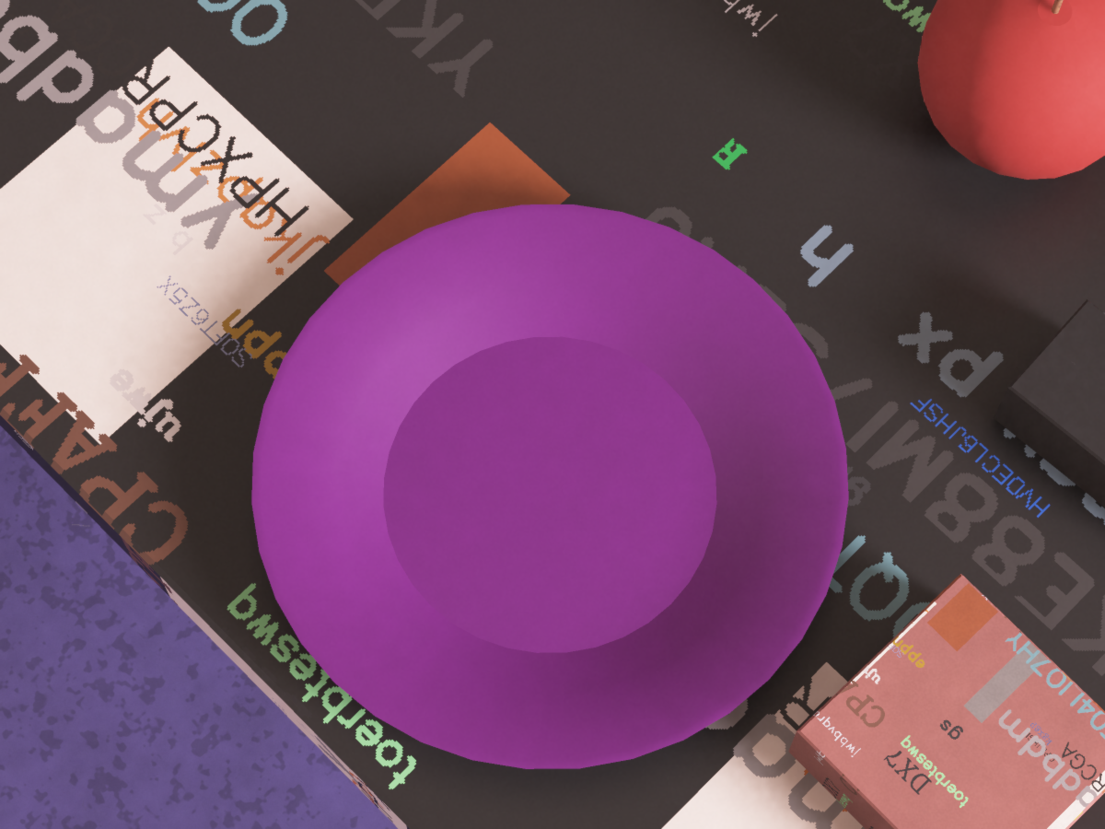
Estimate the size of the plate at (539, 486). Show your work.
True span ≈ 19.5 cm
Endpoints: (252, 486), (847, 486)
Apparent span = 847 - 252 = 595 px
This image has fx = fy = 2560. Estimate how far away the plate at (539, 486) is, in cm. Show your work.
Distance from the camera = focal length * true span / apparent span = 2560 * 19.5 / 595 = 83.9 cm
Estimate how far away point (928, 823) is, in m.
0.792
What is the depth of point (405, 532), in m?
0.851
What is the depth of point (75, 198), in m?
0.897
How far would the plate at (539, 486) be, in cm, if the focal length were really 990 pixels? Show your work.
Distance from the camera = focal length * true span / apparent span = 990 * 19.5 / 595 = 32.4 cm
